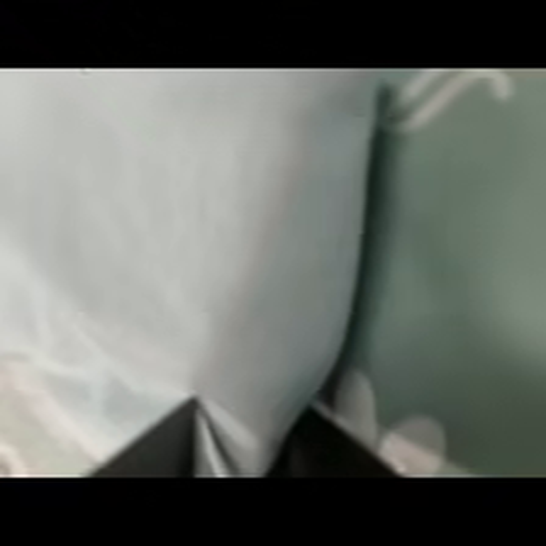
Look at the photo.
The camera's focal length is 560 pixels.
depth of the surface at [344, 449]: 14.3 centimeters
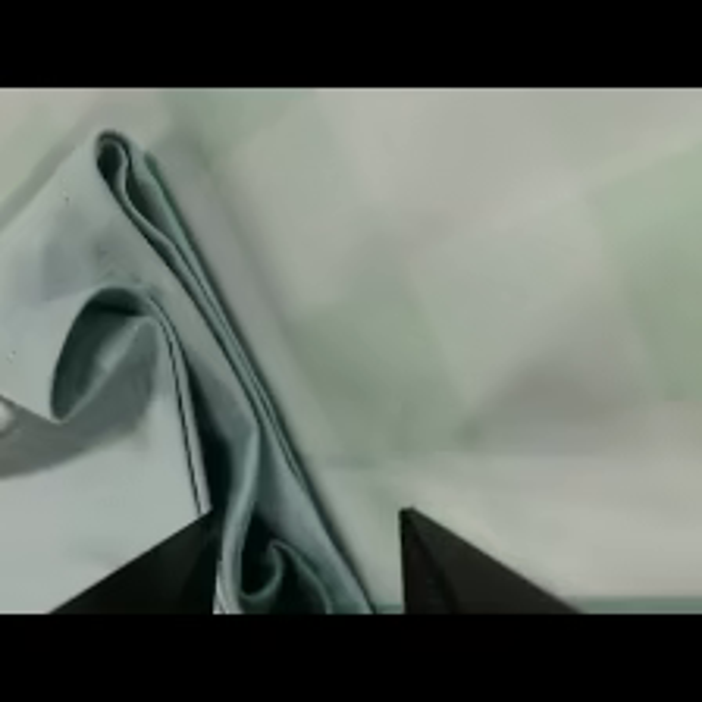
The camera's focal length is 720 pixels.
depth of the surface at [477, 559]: 15.7 centimeters
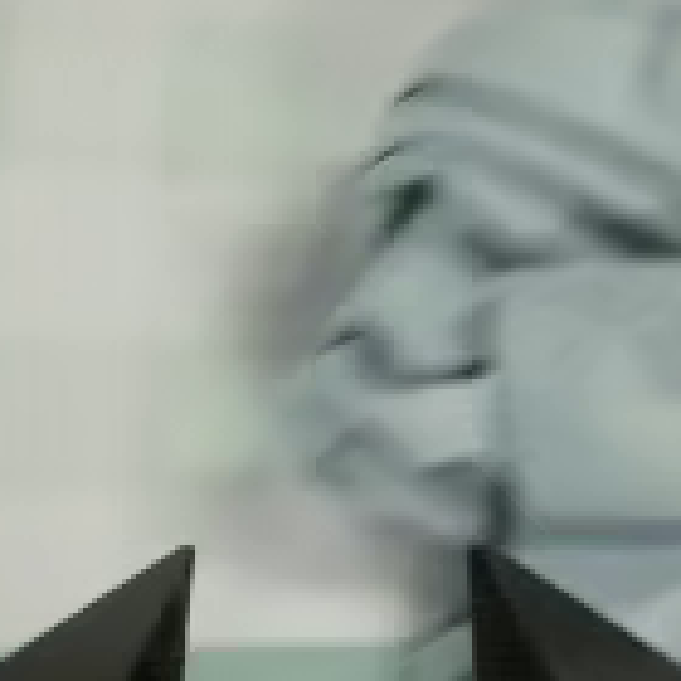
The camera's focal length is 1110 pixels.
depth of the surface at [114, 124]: 27.2 centimeters
